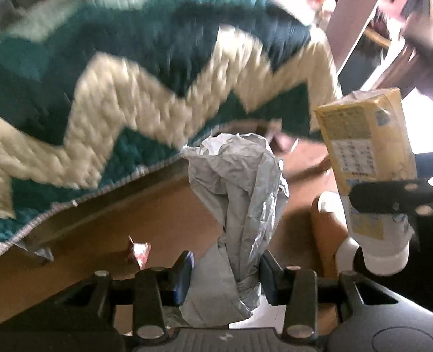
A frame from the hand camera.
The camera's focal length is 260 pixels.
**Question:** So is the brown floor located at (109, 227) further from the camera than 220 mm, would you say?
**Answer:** yes

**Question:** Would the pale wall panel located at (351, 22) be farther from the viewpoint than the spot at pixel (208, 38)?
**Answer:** yes

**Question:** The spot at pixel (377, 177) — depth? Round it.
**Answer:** 12 cm

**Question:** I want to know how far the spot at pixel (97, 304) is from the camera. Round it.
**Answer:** 7 cm

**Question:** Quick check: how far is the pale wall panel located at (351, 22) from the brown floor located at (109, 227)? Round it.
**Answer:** 63 cm

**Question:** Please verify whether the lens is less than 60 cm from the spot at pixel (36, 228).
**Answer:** yes

